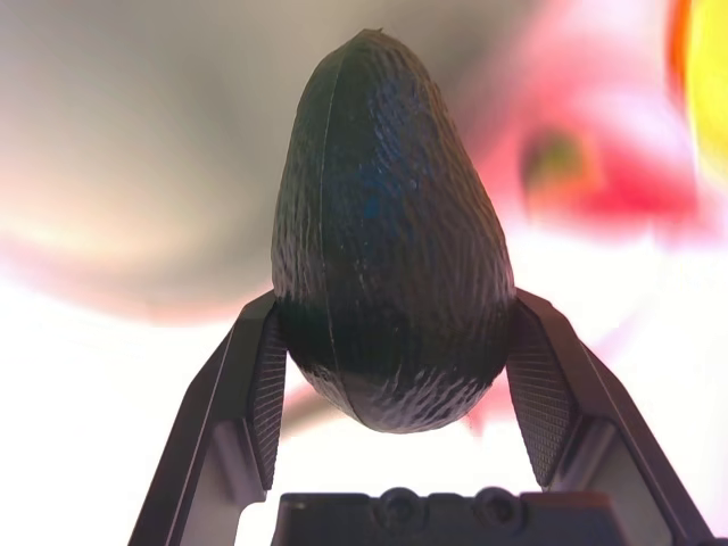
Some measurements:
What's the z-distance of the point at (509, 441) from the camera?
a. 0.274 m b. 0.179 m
a
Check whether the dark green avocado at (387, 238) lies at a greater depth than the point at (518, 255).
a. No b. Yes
a
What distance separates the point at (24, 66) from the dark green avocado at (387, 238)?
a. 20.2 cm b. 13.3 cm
b
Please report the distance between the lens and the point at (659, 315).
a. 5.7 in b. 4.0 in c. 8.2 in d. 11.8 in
d
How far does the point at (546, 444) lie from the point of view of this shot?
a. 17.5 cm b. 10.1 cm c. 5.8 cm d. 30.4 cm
b
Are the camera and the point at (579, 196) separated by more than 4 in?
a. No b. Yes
b
